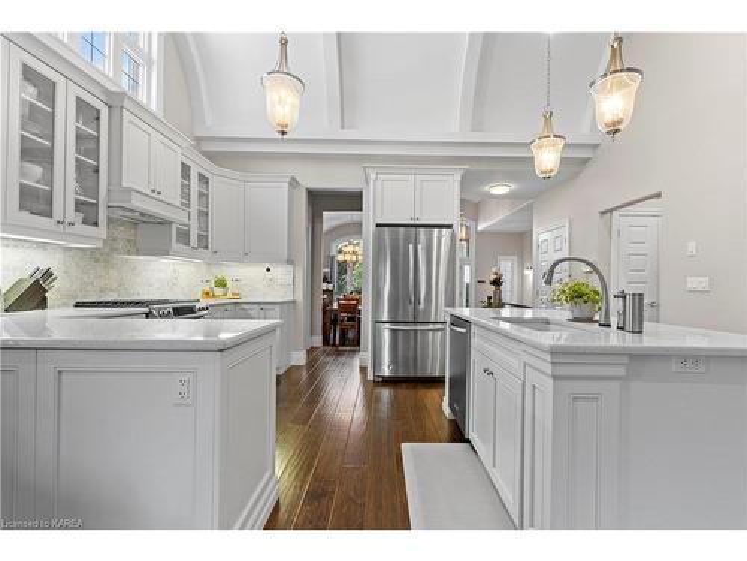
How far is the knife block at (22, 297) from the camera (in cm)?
254.9
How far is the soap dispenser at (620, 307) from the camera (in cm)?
185.1
